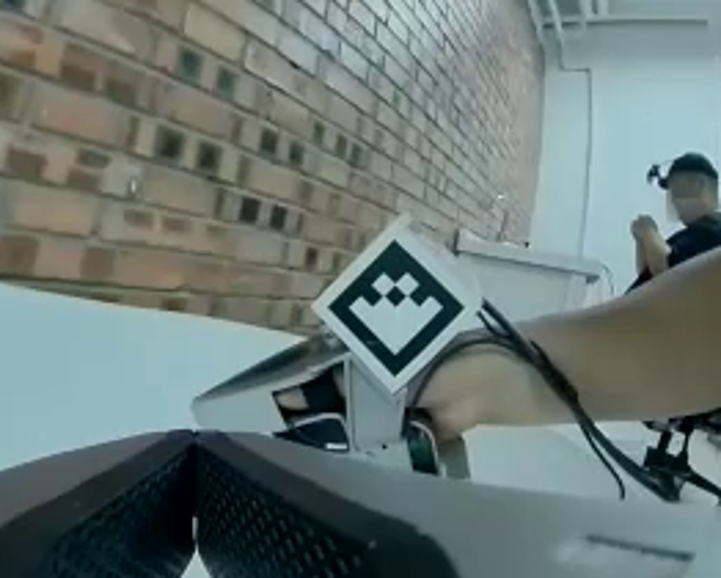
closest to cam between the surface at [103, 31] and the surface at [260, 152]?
surface at [103, 31]
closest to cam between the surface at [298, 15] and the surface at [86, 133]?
surface at [86, 133]
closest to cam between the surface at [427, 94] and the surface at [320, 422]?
surface at [320, 422]
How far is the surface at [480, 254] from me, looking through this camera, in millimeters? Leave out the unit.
1587
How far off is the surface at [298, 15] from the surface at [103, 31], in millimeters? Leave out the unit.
393
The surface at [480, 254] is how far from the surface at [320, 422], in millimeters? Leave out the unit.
1403
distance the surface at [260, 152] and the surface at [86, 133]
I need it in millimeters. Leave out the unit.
305
